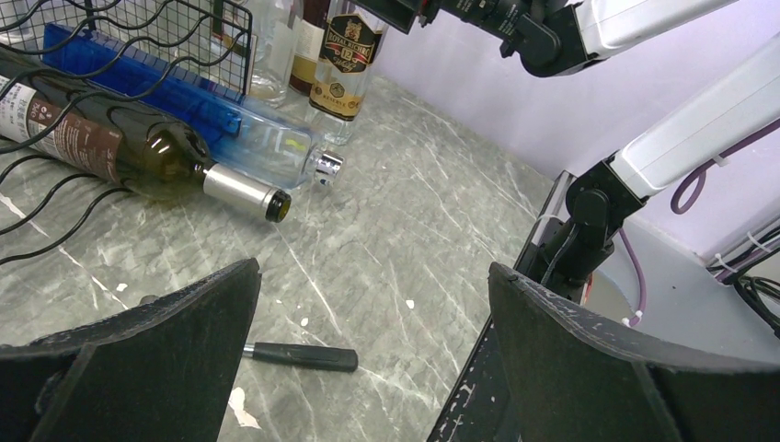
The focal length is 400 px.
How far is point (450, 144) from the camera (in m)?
0.657
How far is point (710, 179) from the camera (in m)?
0.626
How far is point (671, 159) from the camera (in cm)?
37.0
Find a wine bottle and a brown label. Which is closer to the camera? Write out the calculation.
Wine bottle: at (115, 138), depth: about 31.0 cm
Brown label: at (350, 41), depth: about 44.8 cm
Compare the depths: 31.0 < 44.8
Closer to the camera: wine bottle
